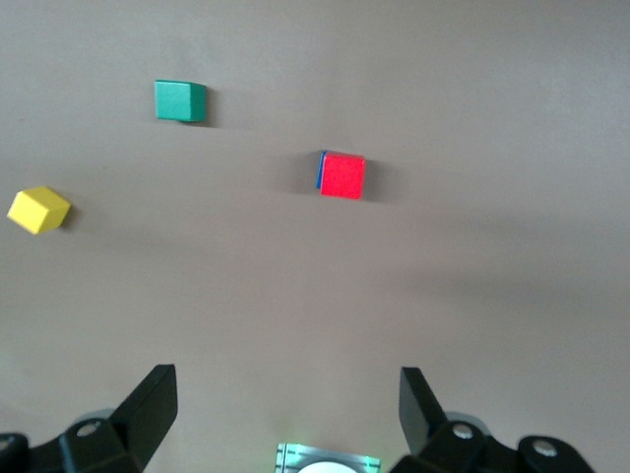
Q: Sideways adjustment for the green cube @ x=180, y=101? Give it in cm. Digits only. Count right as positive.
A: -16.5
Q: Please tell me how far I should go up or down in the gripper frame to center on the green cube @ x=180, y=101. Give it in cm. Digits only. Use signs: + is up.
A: 19.9
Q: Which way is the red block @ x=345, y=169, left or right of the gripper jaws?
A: right
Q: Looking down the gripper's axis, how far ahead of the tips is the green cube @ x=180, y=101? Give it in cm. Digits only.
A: 35.9
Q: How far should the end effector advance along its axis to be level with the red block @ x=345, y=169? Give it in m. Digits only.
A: 0.318
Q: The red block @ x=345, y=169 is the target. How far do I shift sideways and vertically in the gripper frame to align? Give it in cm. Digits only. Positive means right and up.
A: (4.8, 10.7)
